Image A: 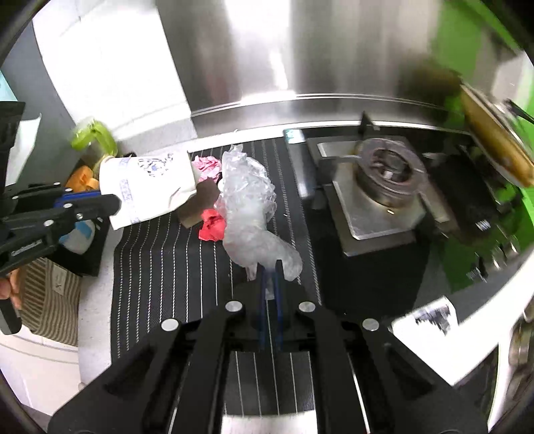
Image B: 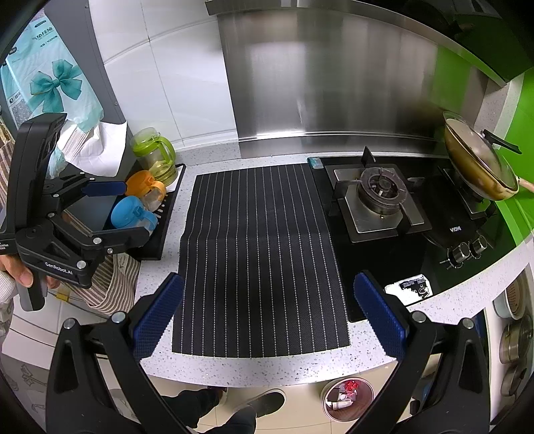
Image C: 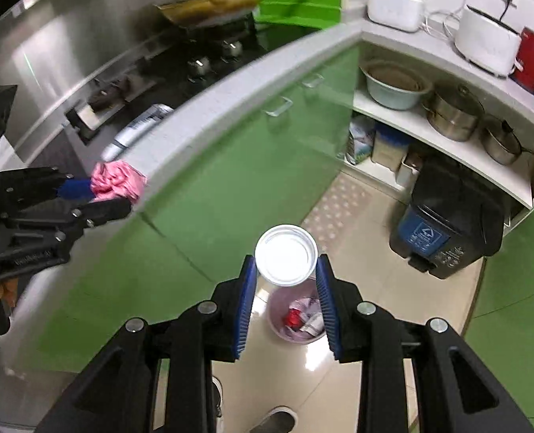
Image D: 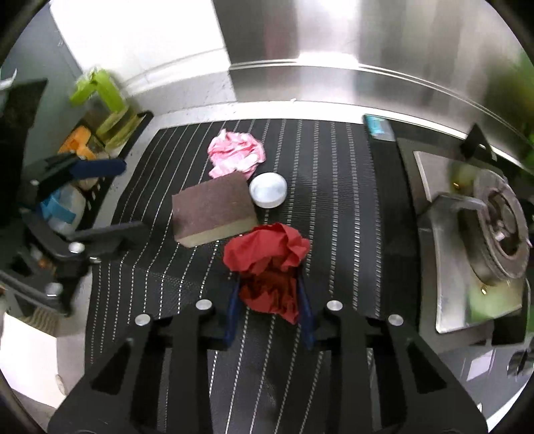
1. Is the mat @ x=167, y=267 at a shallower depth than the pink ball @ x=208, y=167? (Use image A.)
Yes
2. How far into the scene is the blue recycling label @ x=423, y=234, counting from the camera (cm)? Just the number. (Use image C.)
77
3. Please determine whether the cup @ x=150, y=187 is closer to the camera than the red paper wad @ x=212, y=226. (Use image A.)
Yes
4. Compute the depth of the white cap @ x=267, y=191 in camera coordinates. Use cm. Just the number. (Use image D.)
18
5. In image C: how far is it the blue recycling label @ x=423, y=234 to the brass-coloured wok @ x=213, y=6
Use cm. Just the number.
99
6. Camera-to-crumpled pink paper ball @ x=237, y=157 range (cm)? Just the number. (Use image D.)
19
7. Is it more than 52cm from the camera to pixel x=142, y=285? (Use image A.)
No
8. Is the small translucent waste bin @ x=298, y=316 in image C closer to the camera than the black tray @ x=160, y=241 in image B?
No
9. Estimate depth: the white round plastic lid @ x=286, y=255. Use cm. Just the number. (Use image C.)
12
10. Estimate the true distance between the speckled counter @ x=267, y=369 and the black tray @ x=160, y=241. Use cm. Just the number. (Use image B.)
34
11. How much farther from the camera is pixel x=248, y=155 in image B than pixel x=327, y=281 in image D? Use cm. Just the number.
40
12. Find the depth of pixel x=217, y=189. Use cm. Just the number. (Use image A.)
29
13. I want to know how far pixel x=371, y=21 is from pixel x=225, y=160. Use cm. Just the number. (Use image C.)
80
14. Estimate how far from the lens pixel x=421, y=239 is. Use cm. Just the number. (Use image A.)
21
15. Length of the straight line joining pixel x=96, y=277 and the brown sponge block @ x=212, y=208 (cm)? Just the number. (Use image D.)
19
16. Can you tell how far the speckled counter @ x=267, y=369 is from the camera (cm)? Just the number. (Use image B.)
26
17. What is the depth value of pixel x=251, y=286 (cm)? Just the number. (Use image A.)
10
